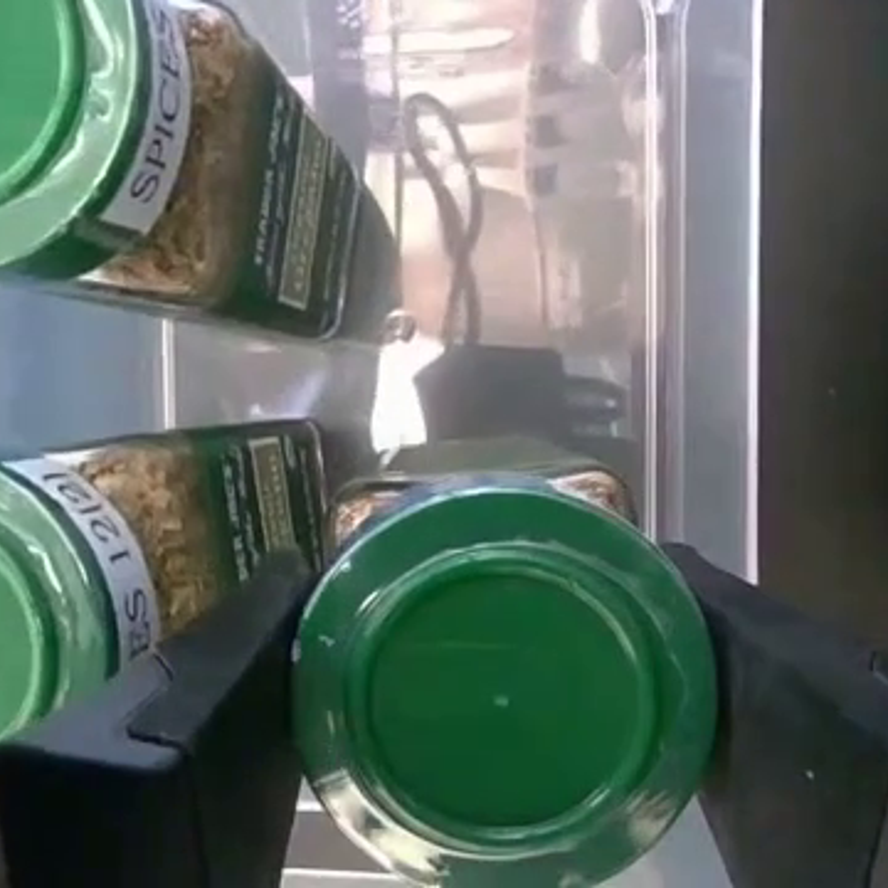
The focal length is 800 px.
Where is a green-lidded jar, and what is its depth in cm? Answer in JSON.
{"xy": [504, 679], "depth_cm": 7.6}
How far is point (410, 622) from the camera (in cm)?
7.7
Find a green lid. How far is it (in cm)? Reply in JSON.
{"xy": [329, 691], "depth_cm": 7.8}
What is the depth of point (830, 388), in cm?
17.9
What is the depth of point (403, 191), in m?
0.184
